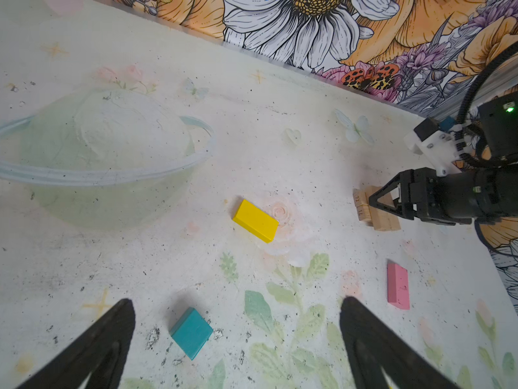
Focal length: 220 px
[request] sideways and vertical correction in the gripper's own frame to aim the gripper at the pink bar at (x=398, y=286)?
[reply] 0.261 metres to the right and 0.204 metres down
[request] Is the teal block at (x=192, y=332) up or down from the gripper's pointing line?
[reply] down
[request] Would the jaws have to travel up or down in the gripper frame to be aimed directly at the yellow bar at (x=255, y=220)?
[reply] down
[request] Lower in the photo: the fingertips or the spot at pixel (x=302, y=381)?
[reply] the spot at pixel (x=302, y=381)
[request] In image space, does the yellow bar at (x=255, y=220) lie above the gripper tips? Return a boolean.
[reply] true
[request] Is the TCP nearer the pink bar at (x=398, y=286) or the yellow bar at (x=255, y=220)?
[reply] the yellow bar
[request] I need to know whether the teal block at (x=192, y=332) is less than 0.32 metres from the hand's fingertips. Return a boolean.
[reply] true
